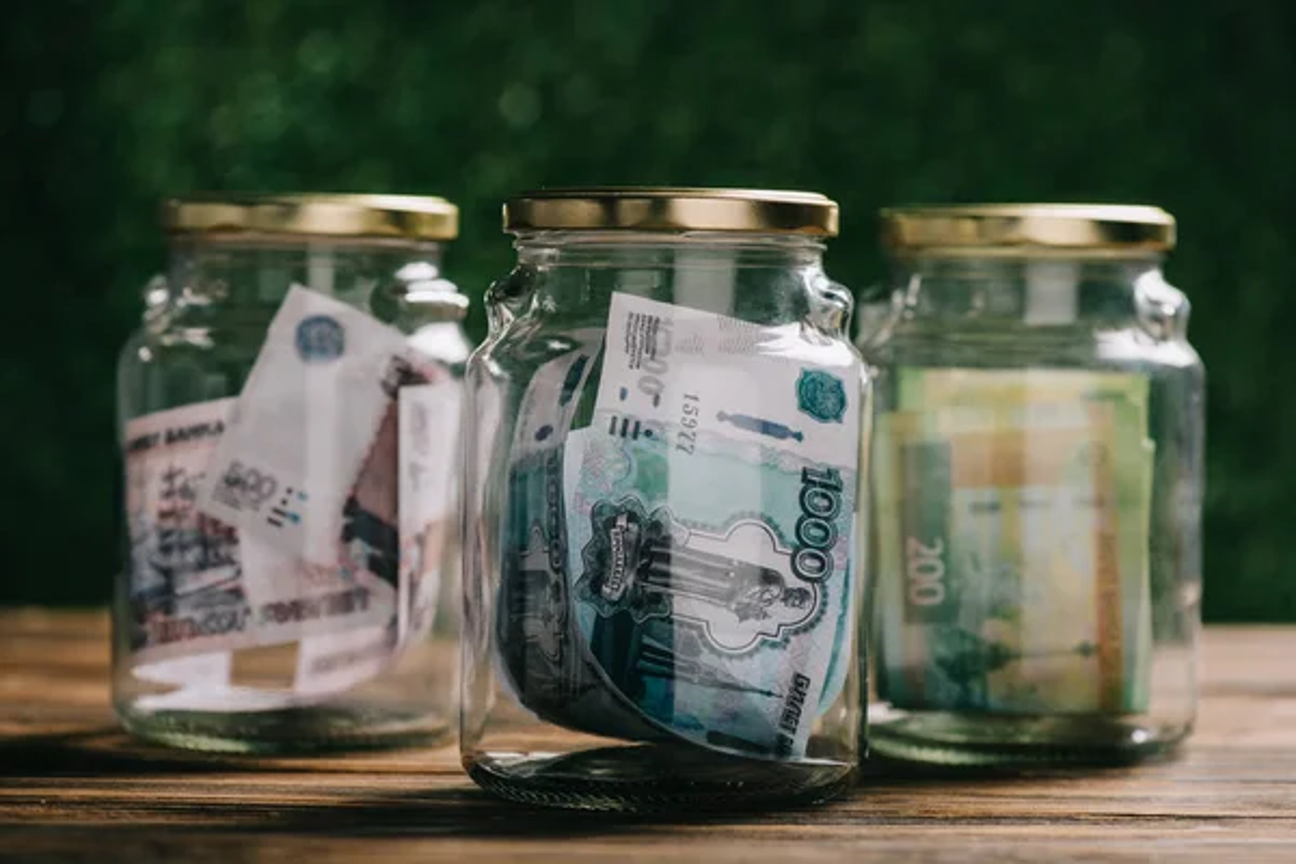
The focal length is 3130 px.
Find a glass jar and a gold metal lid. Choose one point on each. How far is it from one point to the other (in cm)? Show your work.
Glass jar: pixel (664, 504), depth ~ 76.4 cm
Gold metal lid: pixel (668, 212), depth ~ 76.0 cm
Difference across the image ~ 7.1 cm
Depth difference = 76.4 - 76.0 = 0.4 cm
Total distance = sqrt(difference across the image**2 + depth difference**2) = sqrt(7.1**2 + 0.4**2) = 7.1 cm
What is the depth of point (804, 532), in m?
0.774
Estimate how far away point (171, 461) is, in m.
0.860
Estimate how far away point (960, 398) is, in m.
0.851
